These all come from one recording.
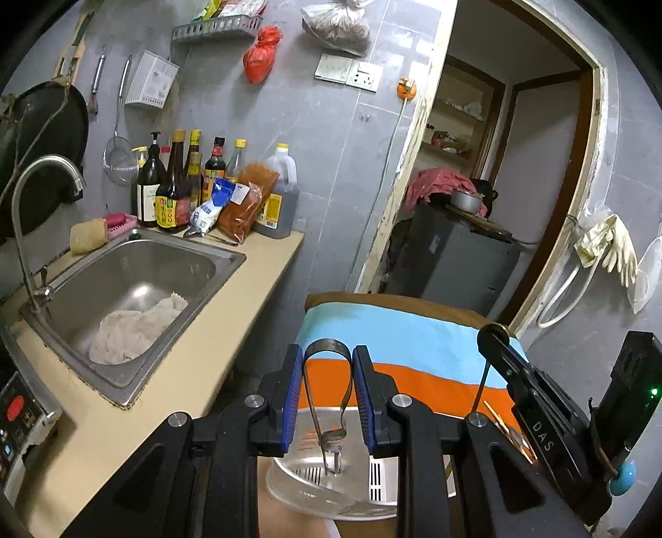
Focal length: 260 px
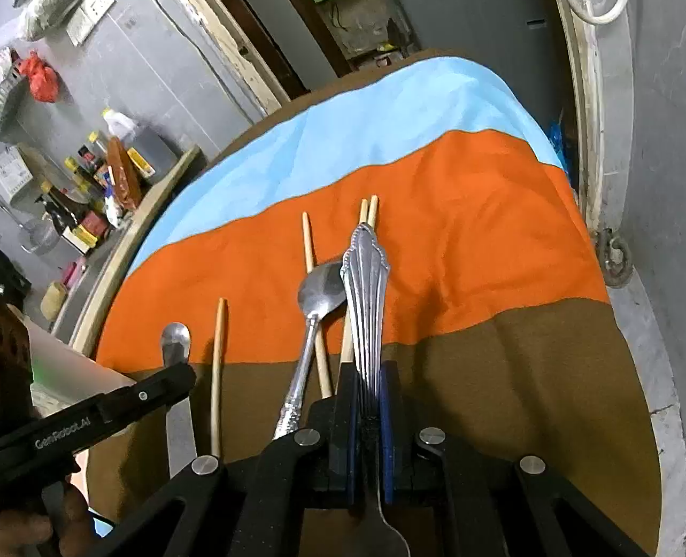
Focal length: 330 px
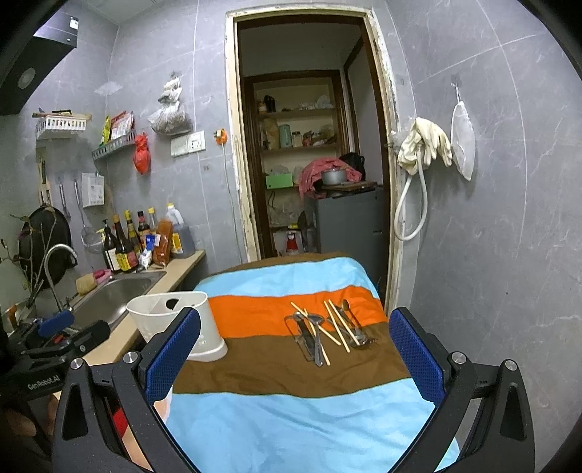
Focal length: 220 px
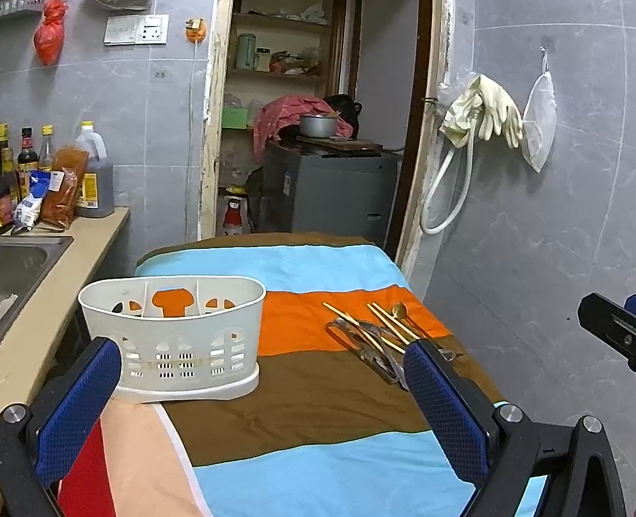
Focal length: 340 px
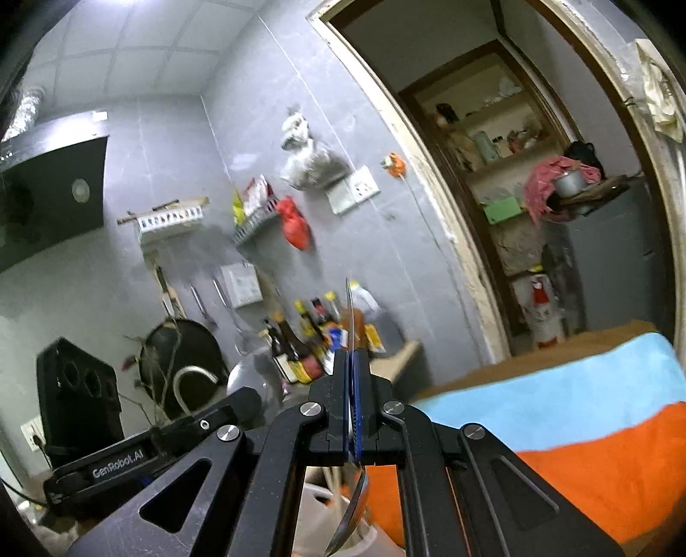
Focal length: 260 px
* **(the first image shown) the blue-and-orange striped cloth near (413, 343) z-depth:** 42.1 cm
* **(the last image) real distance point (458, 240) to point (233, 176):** 100.1 cm
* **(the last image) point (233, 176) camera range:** 106.4 cm
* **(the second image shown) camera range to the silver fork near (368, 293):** 12.2 cm
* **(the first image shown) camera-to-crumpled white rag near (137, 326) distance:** 43.7 cm
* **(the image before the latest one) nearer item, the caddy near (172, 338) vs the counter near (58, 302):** The caddy
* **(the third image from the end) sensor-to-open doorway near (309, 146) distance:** 207.1 cm
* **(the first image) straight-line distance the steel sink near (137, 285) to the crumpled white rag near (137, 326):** 16.0 cm
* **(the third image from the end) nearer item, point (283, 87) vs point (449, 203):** Point (449, 203)
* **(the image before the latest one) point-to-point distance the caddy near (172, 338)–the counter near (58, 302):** 30.2 cm
